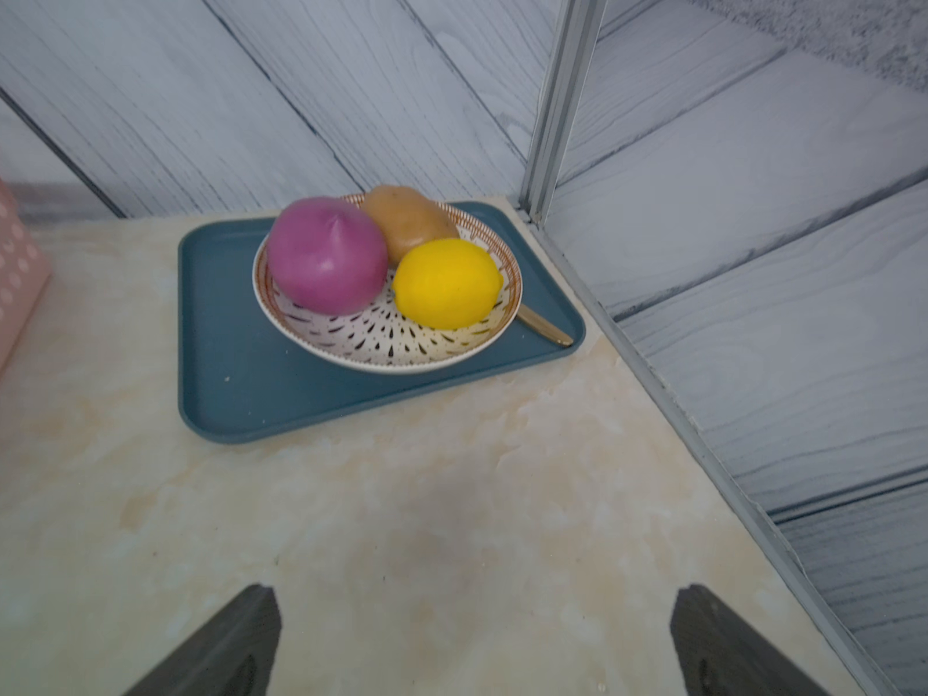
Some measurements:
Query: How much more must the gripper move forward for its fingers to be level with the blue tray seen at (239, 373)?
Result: 6.6 inches.
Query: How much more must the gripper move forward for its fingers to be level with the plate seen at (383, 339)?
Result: 7.8 inches.
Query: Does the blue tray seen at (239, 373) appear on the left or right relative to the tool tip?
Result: Left.
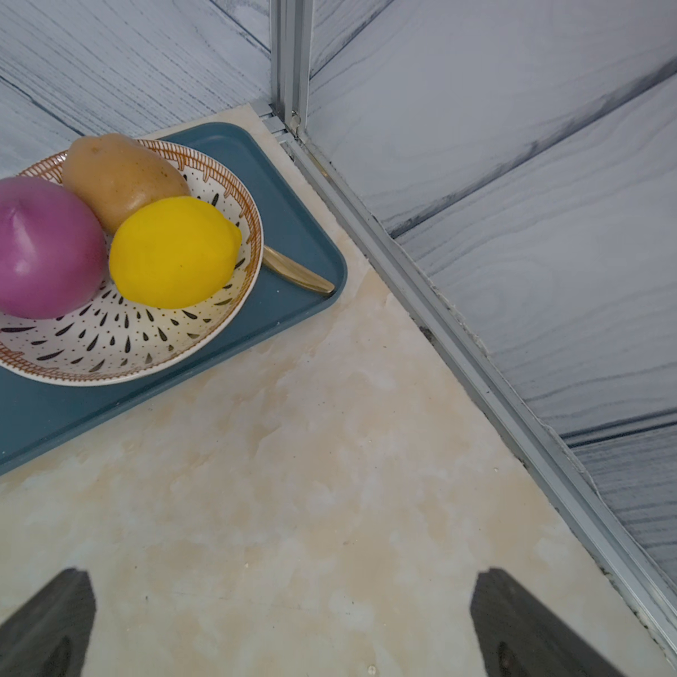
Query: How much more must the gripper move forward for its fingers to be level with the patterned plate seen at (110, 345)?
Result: 6.4 inches.
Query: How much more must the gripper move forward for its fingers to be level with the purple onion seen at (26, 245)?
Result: 5.9 inches.
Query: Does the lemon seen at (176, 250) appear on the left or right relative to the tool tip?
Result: Left.
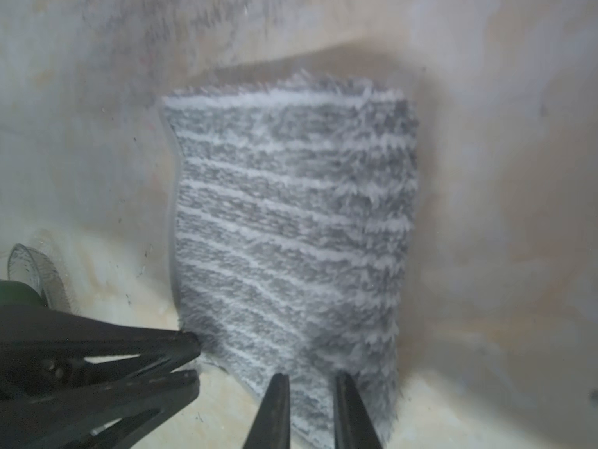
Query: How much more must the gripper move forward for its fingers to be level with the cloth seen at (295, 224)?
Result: 1.0 inches.
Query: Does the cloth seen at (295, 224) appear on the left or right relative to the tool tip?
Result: Left.
